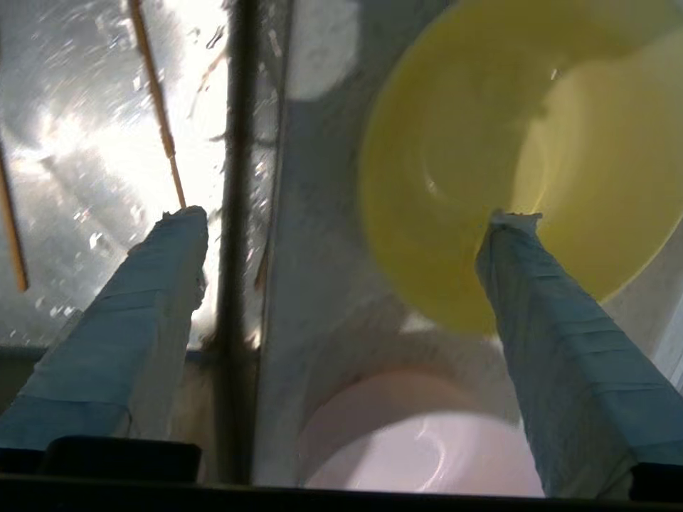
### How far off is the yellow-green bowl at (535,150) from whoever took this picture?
19.6 centimetres

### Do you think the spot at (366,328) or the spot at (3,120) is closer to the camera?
The spot at (366,328)

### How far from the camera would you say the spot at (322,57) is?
17.1 centimetres

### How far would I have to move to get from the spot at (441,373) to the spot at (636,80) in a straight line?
14.5 centimetres

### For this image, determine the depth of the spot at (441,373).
22.9 centimetres

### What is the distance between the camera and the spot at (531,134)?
19.4 centimetres

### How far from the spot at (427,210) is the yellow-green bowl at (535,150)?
5.1 centimetres

